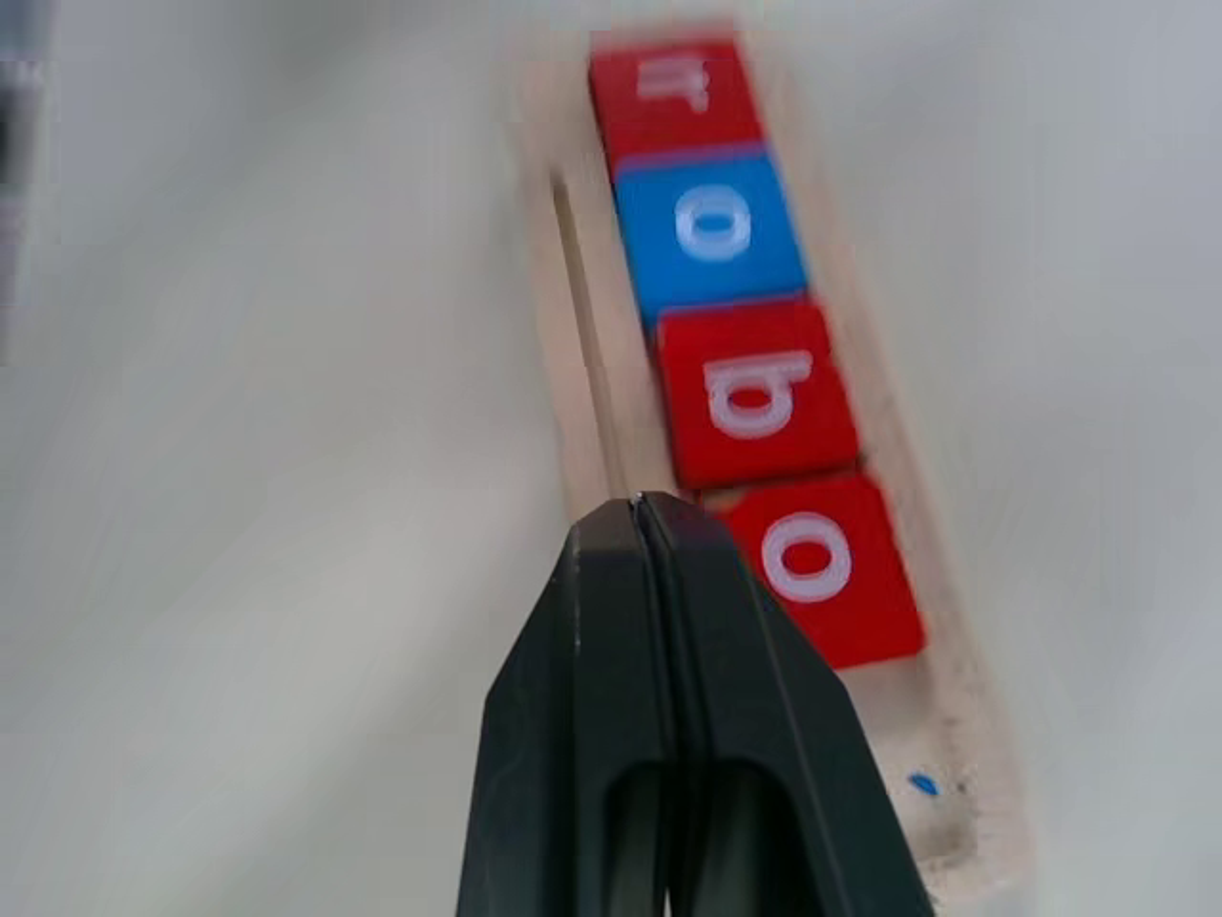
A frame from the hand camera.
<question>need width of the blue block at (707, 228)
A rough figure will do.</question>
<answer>3 centimeters</answer>
